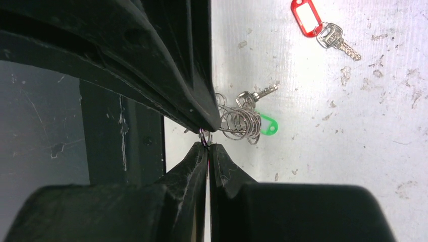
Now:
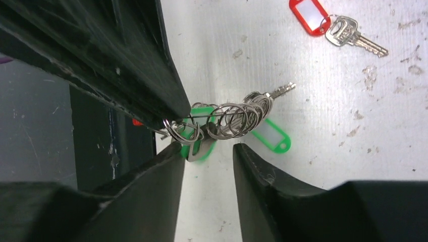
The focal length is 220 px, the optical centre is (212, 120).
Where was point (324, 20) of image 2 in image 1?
[318, 25]
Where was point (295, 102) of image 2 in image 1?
[286, 90]
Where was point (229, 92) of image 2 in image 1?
[233, 77]
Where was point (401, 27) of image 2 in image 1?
[373, 38]
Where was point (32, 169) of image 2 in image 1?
[36, 133]
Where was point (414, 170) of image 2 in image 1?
[364, 146]
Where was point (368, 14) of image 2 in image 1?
[351, 24]
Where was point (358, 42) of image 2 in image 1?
[340, 47]
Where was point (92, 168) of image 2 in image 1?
[101, 134]
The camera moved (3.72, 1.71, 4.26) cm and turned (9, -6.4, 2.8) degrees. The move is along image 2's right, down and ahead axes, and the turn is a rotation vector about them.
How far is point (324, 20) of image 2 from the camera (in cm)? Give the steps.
Same point in image 1: (318, 25)
Lens distortion: small
Without the rotation = (318, 25) rotated by (-9, 6.4, -2.8) degrees = (339, 54)
Disparity in y = 54 - 20 = 34 px
Pixels from centre = 54 - 120 = -66 px
Depth = (focal length * move down - pixels from centre * move ahead) / disparity = (220 * 1.71 - (-66) * 4.26) / 34 = (376.2 - (-281.16)) / 34 = 657.36 / 34 = 19.3 cm
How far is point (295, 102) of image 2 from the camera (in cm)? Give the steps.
Same point in image 1: (286, 90)
Lens distortion: small
Without the rotation = (286, 90) rotated by (-9, 6.4, -2.8) degrees = (313, 120)
Disparity in x = 313 - 295 = 18 px
Pixels from centre = 313 - 212 = 101 px
Depth = (focal length * move right - pixels from centre * move ahead) / disparity = (220 * 3.72 - 101 * 4.26) / 18 = (818.4 - 430.26) / 18 = 388.14 / 18 = 21.6 cm
